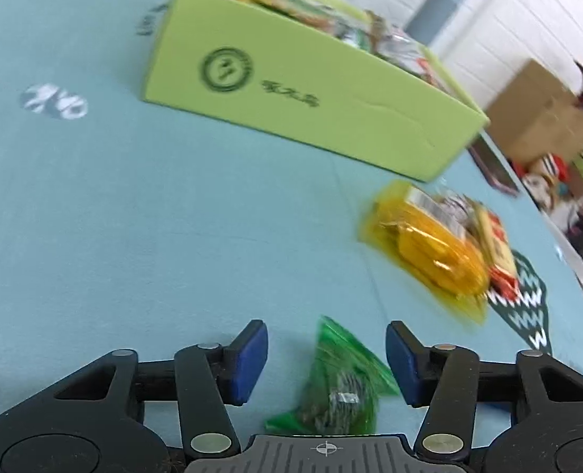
depth order pixel column 188, row 35 vs pixel column 553, row 30 - farther	pixel column 553, row 30
measured distance pixel column 548, row 422 to pixel column 553, row 30	1053 millimeters
camera range to pixel column 127, row 253	181 millimeters
nearer to lens (pixel column 335, row 211 / pixel column 535, row 399)	pixel column 535, row 399
deeper of pixel column 184, row 236 and pixel column 548, row 422	pixel column 184, row 236
